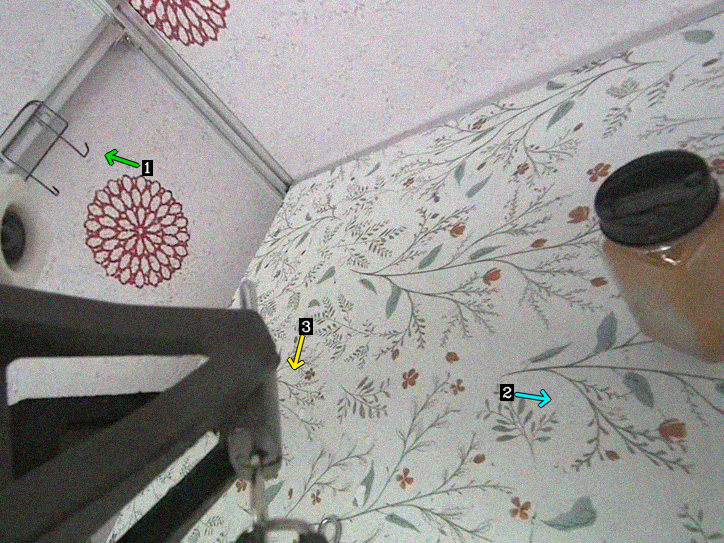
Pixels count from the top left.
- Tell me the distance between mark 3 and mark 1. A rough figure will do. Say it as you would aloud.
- four hundred fifty millimetres
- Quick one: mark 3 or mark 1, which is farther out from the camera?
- mark 1
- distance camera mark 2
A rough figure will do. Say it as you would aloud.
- three hundred eleven millimetres
